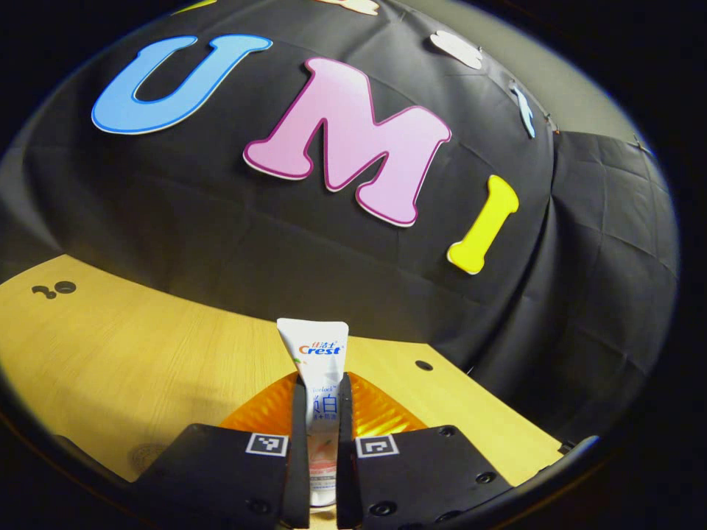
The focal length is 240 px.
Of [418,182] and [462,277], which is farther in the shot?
[462,277]

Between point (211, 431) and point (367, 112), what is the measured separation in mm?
508

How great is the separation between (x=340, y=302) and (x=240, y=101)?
0.502 meters

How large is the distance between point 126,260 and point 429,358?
80.3 cm

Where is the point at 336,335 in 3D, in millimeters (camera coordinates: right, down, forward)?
(-8, 41, 116)

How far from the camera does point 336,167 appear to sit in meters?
0.388

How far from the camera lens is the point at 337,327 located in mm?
116

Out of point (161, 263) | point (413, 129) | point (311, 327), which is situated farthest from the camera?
point (413, 129)

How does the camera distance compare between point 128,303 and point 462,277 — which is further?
point 462,277

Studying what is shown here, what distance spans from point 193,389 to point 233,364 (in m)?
0.093

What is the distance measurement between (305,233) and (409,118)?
350 mm

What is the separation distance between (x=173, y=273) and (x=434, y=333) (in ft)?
2.336

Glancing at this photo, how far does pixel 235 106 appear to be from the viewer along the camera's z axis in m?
0.274

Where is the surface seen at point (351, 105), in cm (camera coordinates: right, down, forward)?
(0.8, -33.5, 34.4)

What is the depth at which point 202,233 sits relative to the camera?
35.7 centimetres

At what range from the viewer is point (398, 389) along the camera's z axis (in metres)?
0.399

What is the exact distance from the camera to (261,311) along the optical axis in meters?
0.469

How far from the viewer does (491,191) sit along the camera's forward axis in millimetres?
525

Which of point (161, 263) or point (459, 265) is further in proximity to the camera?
point (459, 265)

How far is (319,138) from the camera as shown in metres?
0.356

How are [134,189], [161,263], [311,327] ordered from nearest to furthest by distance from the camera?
[311,327]
[134,189]
[161,263]

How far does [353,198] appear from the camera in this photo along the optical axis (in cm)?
42.4

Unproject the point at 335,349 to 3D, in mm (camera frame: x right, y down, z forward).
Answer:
(-9, 50, 117)
